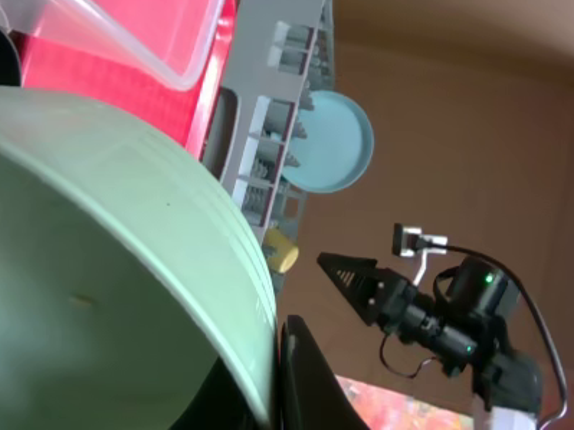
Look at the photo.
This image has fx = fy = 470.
Let me know the length of the light blue bowl at column 334, row 151.
roughly 6.9 inches

Edge to edge, how wide is the light blue bowl at column 334, row 151?
roughly 4.6 inches

